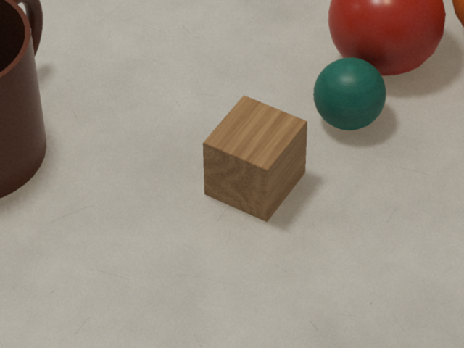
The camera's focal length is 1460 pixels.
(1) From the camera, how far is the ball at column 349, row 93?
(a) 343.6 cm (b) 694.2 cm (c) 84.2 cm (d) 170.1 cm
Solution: (c)
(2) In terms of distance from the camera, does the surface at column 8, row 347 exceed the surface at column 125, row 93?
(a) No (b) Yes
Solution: (a)
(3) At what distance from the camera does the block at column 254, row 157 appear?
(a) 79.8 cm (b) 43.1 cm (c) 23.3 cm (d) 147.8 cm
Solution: (a)
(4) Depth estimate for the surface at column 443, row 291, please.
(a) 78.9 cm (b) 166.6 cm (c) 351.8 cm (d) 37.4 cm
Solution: (a)
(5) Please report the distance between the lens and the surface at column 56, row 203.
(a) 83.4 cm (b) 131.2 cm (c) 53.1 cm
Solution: (a)
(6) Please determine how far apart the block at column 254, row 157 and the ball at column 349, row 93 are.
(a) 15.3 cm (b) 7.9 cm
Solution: (b)
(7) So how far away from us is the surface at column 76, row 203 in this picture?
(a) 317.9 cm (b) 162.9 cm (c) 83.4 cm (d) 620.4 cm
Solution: (c)
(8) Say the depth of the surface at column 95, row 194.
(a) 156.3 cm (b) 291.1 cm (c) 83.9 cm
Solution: (c)
